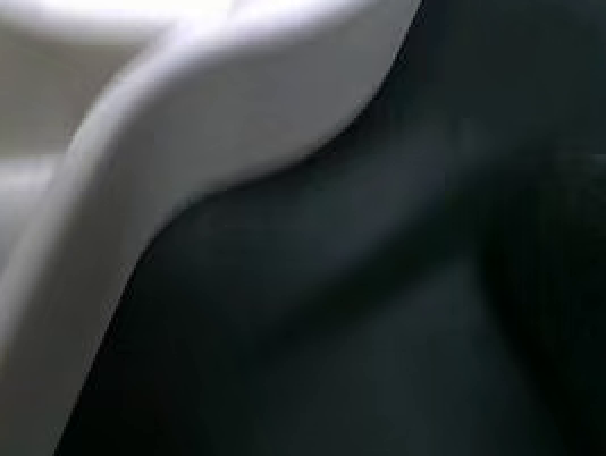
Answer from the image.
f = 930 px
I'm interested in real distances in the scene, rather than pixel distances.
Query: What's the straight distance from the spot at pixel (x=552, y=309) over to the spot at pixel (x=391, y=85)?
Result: 33 mm.
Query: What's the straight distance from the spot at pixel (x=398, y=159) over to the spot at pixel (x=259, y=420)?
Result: 33 mm.
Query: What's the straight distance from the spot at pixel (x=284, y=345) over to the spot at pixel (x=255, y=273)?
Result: 8 mm.
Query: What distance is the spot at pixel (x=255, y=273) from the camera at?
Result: 102 mm.
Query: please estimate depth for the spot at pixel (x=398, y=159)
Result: 108 mm.
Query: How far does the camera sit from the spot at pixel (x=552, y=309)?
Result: 91 mm.
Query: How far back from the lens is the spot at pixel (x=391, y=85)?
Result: 110 mm.
